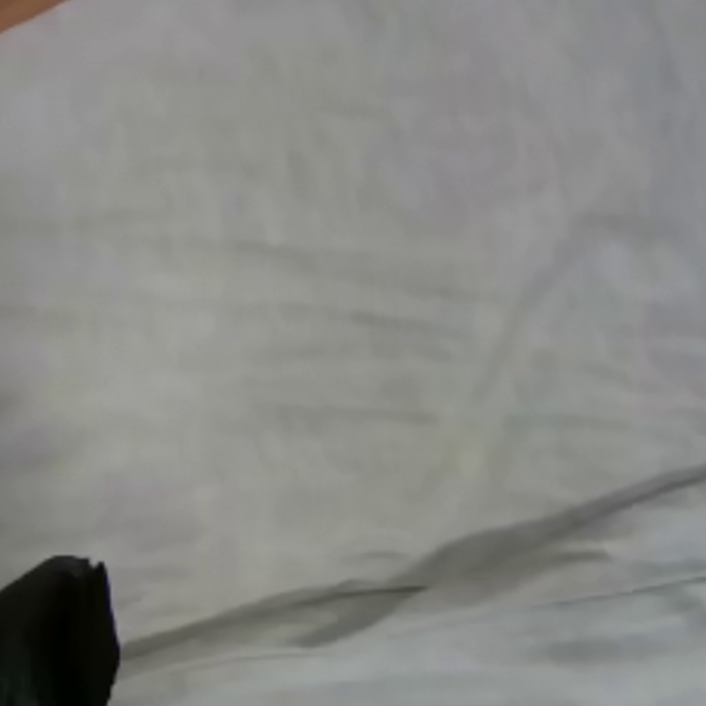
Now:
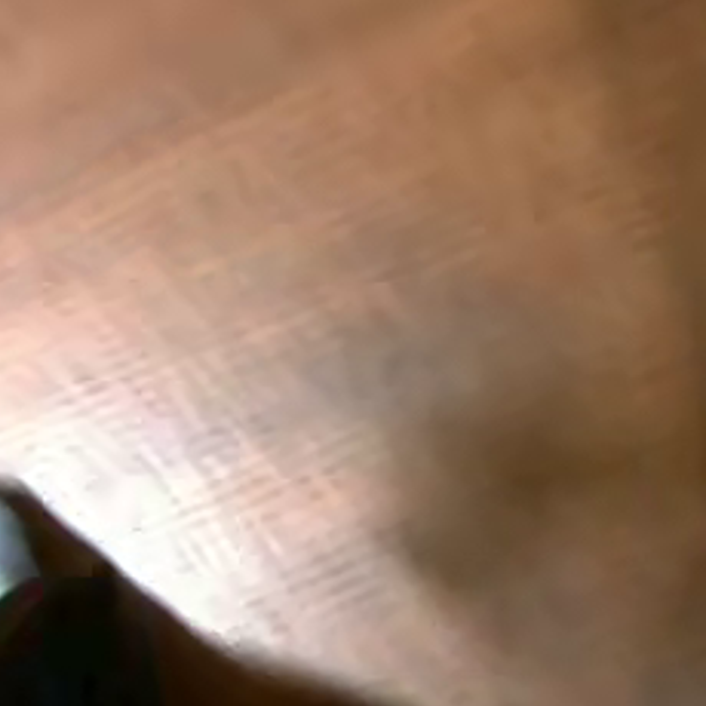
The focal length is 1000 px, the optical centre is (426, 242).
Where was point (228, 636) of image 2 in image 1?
out of view
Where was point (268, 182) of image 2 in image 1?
out of view
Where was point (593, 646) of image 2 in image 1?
out of view
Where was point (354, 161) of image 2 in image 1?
out of view
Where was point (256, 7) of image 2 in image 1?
out of view
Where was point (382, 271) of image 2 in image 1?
out of view
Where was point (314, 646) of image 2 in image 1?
out of view
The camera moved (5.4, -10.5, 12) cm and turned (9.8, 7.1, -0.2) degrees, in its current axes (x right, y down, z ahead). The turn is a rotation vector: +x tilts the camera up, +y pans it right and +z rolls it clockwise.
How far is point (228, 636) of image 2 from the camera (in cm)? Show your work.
Match in image 1: out of view, so can't triangulate
Estimated depth: about 12.4 cm
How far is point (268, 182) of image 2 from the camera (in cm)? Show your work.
Match in image 1: out of view, so can't triangulate
Estimated depth: about 12.5 cm
